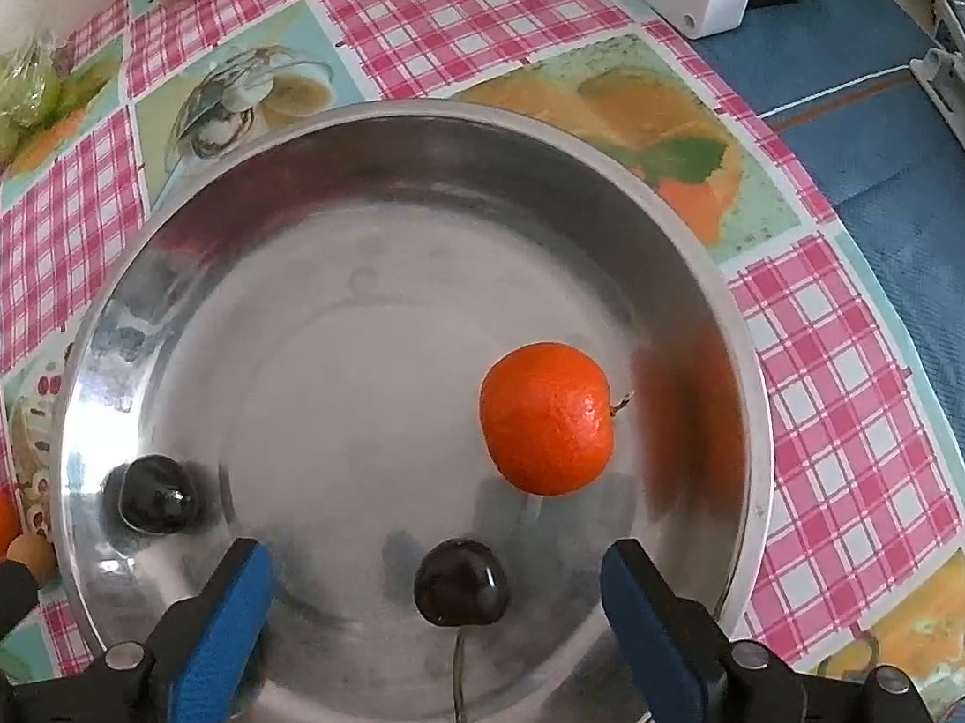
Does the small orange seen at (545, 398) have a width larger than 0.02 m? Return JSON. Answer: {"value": true}
